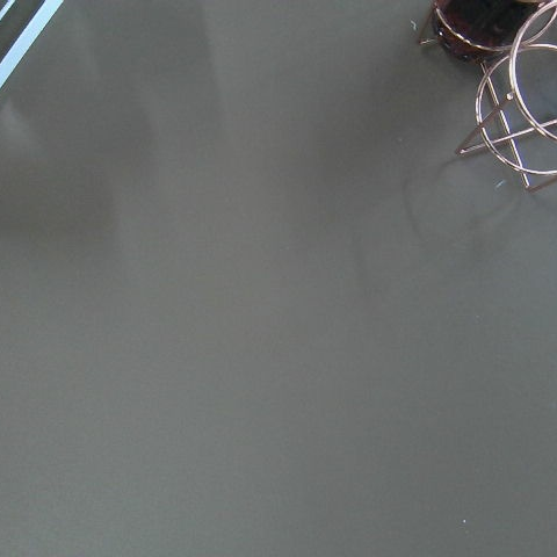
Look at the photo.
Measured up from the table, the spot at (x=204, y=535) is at zero centimetres.
